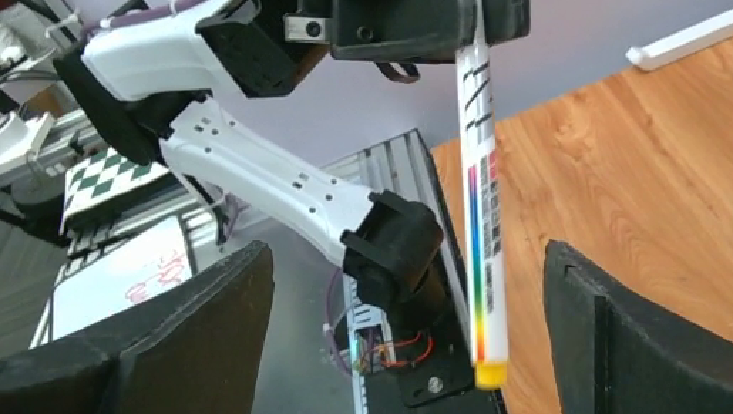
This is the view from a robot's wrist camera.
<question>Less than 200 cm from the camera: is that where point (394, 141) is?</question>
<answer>Yes.</answer>
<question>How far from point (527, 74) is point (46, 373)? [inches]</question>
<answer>Approx. 31.4 in.</answer>
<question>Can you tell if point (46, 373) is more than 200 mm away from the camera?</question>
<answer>No.</answer>
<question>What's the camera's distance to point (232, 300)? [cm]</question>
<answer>Approx. 12.0 cm.</answer>
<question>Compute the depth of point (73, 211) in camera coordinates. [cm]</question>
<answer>Approx. 103.4 cm.</answer>
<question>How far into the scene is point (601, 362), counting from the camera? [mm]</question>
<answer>Approx. 94 mm.</answer>
